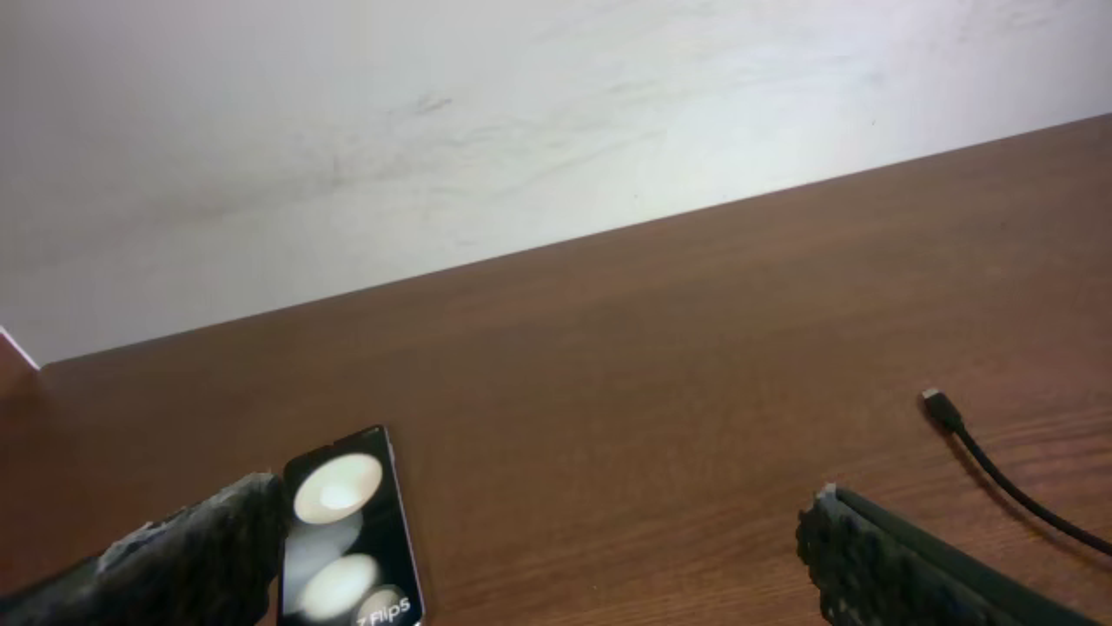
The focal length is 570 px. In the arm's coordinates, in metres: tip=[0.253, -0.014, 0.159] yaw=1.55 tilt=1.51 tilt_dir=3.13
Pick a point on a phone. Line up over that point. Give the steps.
Phone: at (348, 531)
Going straight down, the gripper lands: below the picture
Error right in the picture ~ -0.160 m
Error up in the picture ~ 0.154 m
Picture right, in the arm's axes = (cos(yaw), sin(yaw)) = (cos(1.55), sin(1.55)) = (0.021, 1.000)
Picture up, in the arm's axes = (-sin(yaw), cos(yaw)) = (-1.000, 0.021)
Move = error right * picture right + error up * picture up = -0.160 * (0.021, 1.000) + 0.154 * (-1.000, 0.021) = (-0.157, -0.157) m
New position = tip + move = (0.253, -0.014) + (-0.157, -0.157) = (0.096, -0.171) m
Distance to move = sqrt((-0.157)**2 + (-0.157)**2) = 0.222 m
Already lined up (within 0.02 m)? 0.222 >= 0.02, so no
